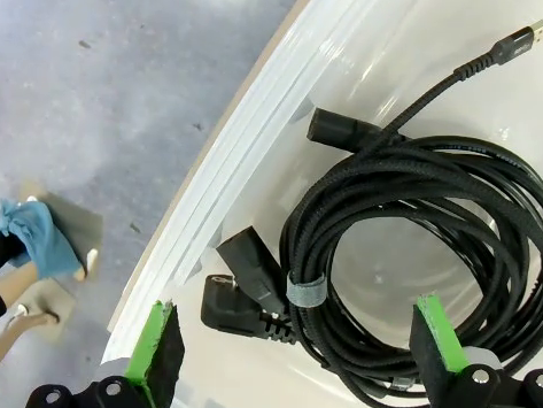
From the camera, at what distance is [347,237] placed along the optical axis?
242 mm

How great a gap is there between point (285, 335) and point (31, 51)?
140.7 centimetres

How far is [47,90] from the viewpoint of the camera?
1.234m

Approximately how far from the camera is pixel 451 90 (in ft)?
0.661

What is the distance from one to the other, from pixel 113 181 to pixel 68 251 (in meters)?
0.336

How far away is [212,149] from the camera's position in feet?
0.416

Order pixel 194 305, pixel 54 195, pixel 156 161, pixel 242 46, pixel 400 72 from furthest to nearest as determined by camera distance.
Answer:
1. pixel 54 195
2. pixel 156 161
3. pixel 242 46
4. pixel 194 305
5. pixel 400 72

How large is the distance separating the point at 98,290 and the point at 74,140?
571mm

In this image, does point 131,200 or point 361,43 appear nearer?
point 361,43

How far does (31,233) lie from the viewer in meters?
1.252

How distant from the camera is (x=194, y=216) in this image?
13.9cm

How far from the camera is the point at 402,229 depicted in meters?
0.232

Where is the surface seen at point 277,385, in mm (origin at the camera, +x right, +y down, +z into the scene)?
(3, 118, 254)

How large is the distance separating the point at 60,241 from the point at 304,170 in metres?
1.373

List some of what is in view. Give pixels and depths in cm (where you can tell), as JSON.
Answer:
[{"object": "coiled cables", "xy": [425, 251]}, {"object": "bin", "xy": [276, 90], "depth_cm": 12.2}, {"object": "grey tie", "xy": [304, 291]}]

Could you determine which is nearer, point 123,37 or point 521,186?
point 521,186

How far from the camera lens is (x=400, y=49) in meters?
0.197

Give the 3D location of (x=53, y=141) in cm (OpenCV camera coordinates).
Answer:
(-75.7, -21.1, 129.4)
